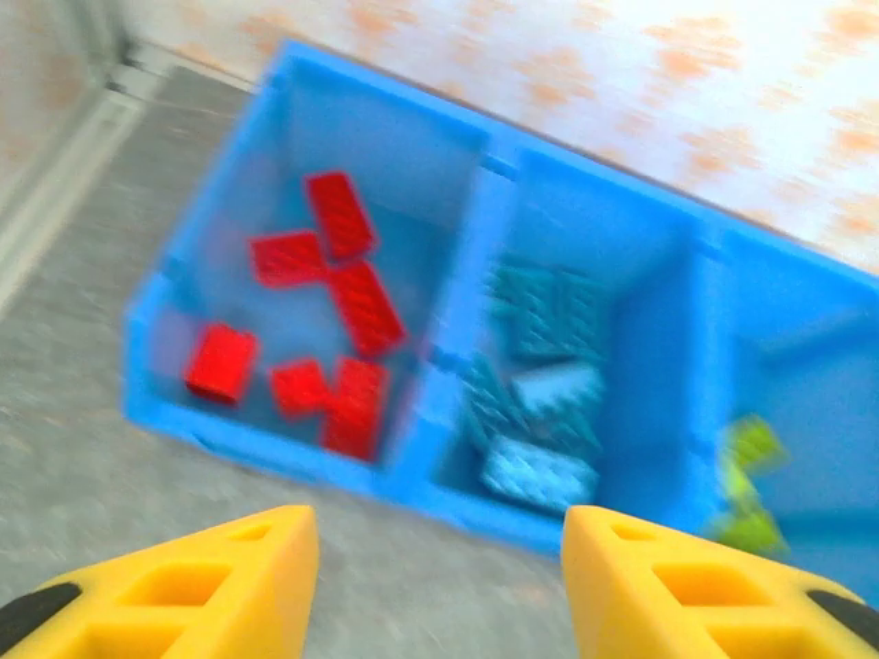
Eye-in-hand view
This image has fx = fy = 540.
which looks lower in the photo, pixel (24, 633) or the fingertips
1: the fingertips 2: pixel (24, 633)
2
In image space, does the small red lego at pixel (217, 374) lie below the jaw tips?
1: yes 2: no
2
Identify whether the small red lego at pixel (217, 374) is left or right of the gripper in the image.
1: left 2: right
1
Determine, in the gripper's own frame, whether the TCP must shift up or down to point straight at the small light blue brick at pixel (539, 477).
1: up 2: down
2
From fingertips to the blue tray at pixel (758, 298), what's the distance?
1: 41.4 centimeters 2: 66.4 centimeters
1
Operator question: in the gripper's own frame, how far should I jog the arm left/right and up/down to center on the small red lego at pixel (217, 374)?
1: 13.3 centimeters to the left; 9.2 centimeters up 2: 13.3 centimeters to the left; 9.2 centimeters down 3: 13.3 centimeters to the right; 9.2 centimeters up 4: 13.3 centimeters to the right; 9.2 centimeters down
2
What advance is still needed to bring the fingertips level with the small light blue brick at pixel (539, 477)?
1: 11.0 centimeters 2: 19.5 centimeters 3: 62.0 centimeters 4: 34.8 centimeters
2
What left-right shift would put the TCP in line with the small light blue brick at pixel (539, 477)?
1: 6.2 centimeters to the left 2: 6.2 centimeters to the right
2
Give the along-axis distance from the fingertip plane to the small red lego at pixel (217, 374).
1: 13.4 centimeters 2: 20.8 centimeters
2
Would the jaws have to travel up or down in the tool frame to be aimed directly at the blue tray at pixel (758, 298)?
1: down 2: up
1
